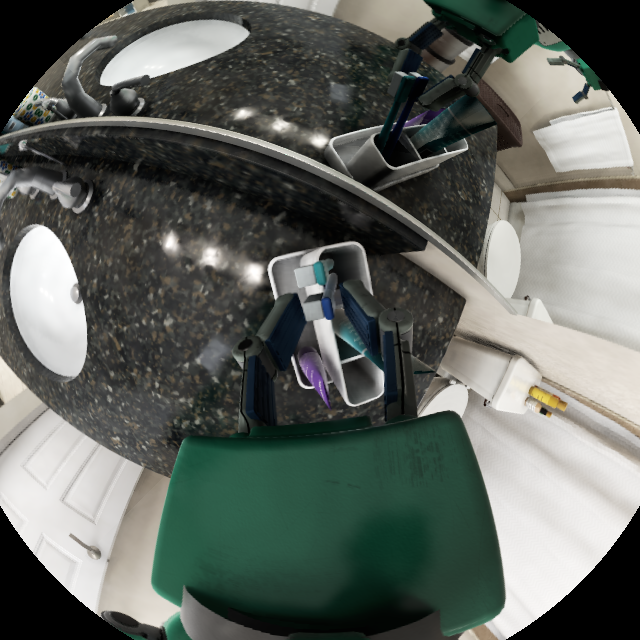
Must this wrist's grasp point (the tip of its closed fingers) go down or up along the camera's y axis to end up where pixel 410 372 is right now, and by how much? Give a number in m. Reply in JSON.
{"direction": "down", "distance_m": 0.023}

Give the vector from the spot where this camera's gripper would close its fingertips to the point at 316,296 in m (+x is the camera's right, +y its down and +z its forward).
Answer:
(-0.003, -0.009, -0.003)

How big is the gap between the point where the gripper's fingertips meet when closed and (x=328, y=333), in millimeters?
85

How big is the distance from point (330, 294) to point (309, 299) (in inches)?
0.46

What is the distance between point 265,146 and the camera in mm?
138

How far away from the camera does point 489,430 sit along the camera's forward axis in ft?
3.33

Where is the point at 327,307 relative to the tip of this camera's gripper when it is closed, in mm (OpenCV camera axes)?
(2, -2, -17)

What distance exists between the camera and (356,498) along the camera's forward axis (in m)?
0.03

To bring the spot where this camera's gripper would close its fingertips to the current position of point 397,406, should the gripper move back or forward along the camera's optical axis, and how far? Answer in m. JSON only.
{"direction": "back", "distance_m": 0.063}

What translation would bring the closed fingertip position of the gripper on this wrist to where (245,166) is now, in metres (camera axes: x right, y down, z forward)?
(-0.070, -0.136, 0.036)

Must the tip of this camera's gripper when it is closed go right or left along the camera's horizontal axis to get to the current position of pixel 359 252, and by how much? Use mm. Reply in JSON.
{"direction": "right", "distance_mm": 34}

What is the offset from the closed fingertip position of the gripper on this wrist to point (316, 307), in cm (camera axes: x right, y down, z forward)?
(-0.3, -0.2, -1.5)

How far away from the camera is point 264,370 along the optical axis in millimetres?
95

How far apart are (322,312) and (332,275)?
0.13 metres

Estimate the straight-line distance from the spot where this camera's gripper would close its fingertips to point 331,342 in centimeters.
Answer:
8.5

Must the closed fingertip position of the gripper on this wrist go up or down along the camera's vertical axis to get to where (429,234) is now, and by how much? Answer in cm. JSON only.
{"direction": "up", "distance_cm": 7.8}

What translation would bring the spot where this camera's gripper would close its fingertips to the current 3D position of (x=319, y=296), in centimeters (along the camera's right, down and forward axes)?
(-0.2, -0.8, -0.5)

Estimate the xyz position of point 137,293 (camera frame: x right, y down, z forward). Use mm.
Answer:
(-251, -36, 233)

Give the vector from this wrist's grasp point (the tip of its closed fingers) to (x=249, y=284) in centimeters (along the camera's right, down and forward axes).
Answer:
(-9.0, -4.0, 14.3)
